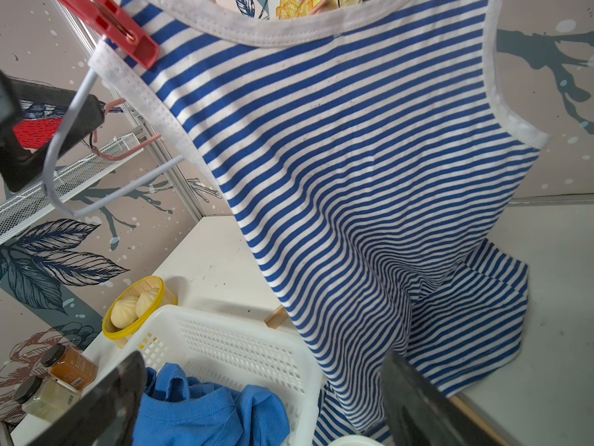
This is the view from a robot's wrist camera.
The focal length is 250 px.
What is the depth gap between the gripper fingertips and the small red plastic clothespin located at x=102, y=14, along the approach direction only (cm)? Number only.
8.1
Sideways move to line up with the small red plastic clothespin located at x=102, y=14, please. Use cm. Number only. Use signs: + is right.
-7.6
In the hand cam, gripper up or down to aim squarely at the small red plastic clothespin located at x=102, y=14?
up
